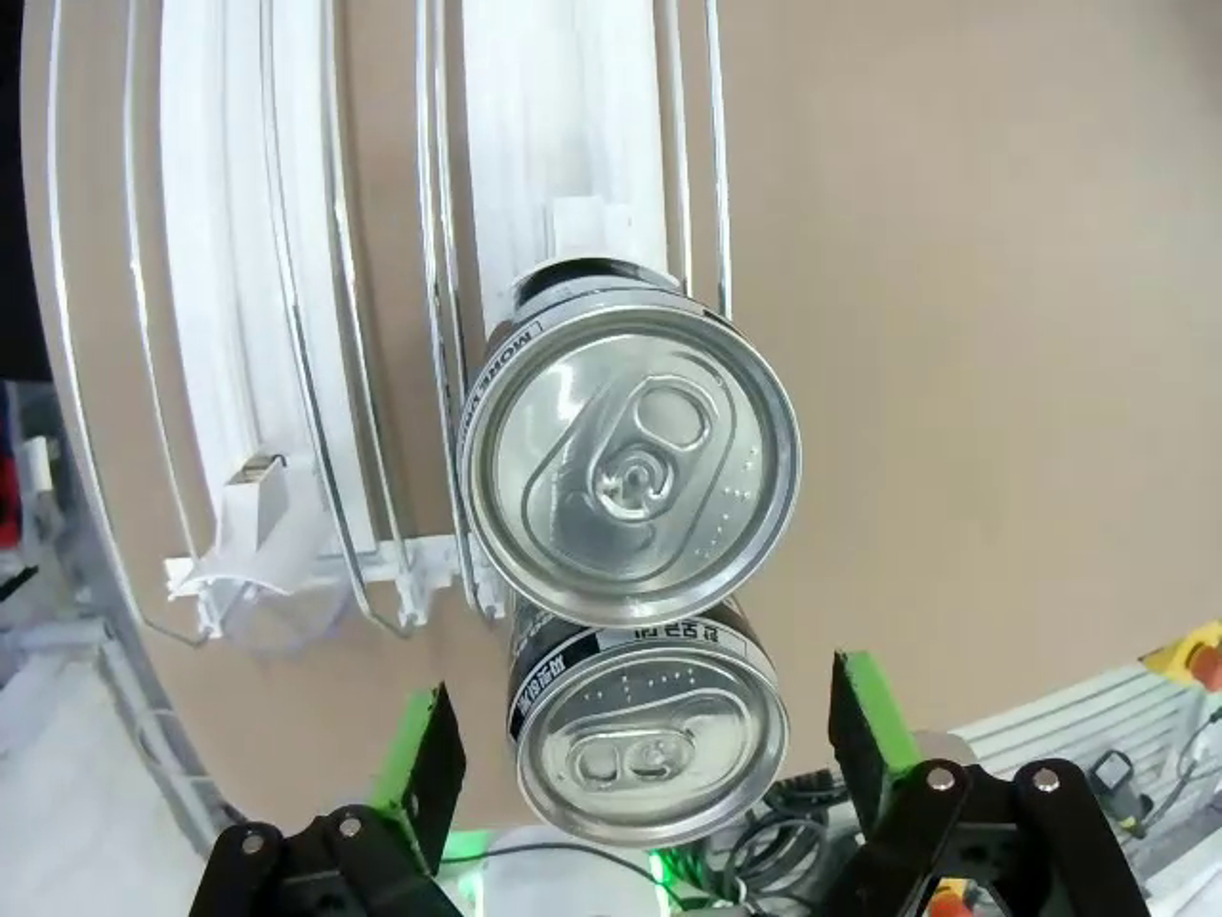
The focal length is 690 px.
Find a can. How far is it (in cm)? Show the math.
Location: (631, 449)
Edges: (475, 385), (786, 523)
Apparent span = √((786 - 475)² + (523 - 385)²) = 340 px
Actual span ≈ 5.6 cm
Depth = focal length · actual span / apparent span = 690 · 5.6 / 340 = 11.4 cm
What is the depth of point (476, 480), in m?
0.108
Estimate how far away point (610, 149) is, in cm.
21.7
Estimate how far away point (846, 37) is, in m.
0.213
